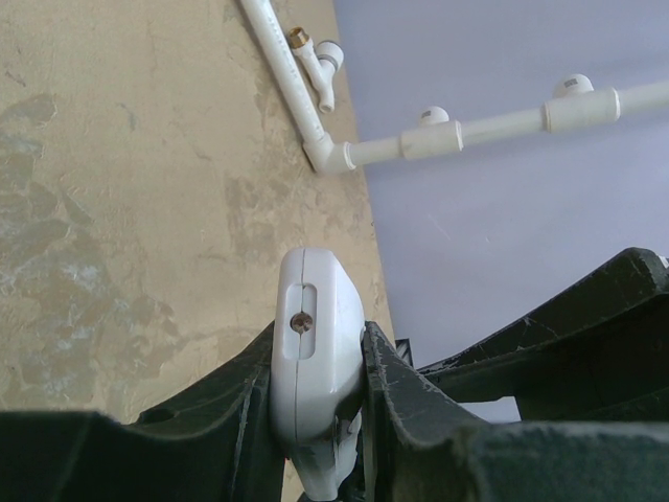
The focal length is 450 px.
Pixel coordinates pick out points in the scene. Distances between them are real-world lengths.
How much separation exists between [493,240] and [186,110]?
54.4 centimetres

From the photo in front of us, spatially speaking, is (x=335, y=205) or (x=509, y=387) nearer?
(x=509, y=387)

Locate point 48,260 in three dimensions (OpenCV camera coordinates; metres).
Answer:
(-0.145, 0.005, 0.232)

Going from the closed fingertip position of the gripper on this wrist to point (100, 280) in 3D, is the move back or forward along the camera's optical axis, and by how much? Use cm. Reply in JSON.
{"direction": "forward", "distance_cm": 10.9}

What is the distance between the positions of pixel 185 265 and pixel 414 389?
10.36 inches

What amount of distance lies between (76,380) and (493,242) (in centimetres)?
64.1

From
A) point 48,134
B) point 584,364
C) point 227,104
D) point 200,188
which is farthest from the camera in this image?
point 227,104

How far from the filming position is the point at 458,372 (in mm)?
183

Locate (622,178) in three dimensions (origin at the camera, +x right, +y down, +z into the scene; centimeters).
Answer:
(43.1, -10.9, 65.1)

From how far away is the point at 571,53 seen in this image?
2.147 feet

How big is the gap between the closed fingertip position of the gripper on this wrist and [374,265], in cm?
56.6

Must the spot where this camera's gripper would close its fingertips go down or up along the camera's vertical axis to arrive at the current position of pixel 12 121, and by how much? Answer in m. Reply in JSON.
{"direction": "up", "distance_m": 0.089}

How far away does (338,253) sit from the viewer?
1.907ft

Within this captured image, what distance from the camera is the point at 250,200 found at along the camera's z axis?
0.411m

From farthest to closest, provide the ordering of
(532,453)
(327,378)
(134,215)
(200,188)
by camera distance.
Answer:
(200,188) → (134,215) → (327,378) → (532,453)

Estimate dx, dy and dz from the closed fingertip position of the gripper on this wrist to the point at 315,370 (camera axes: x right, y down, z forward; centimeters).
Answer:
(-0.2, 0.1, -4.9)

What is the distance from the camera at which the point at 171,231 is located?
12.37 inches

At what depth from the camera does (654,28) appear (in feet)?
2.016

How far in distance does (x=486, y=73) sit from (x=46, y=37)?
621 mm

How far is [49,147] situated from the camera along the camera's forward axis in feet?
0.791

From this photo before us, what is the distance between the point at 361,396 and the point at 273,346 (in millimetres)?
24

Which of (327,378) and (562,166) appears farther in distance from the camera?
(562,166)

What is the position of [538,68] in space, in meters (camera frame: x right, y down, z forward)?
(0.313, -0.279, 0.673)

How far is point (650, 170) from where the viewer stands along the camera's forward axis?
63.7cm

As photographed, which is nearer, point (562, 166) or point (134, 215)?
point (134, 215)

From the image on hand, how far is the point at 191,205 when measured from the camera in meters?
0.338
